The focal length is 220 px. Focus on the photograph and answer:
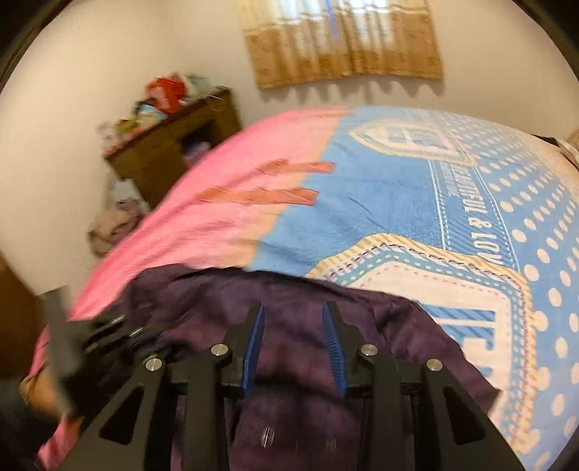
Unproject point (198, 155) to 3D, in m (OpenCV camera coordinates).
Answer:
(-0.728, -0.717, 1.513)

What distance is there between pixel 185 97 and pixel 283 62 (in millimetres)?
895

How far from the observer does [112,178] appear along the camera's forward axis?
123.9cm

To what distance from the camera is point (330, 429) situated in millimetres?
126

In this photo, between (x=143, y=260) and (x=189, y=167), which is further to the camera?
(x=189, y=167)

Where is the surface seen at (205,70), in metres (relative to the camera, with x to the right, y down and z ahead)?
(-0.801, -1.643, 1.458)

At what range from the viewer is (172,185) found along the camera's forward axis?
51.79 inches

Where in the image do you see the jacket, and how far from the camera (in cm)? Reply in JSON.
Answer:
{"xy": [289, 362], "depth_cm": 16.0}

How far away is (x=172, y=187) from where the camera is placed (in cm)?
131.2

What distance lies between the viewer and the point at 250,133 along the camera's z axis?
2.327 ft

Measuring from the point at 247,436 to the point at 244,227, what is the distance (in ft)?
0.923

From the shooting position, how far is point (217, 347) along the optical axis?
7.5 centimetres

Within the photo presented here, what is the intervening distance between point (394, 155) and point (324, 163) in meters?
0.152

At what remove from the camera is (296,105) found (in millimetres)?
1538

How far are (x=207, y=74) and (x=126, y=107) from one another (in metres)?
0.798

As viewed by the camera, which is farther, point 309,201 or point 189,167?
point 189,167

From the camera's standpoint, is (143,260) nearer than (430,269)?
No

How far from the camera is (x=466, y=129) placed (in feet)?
1.568
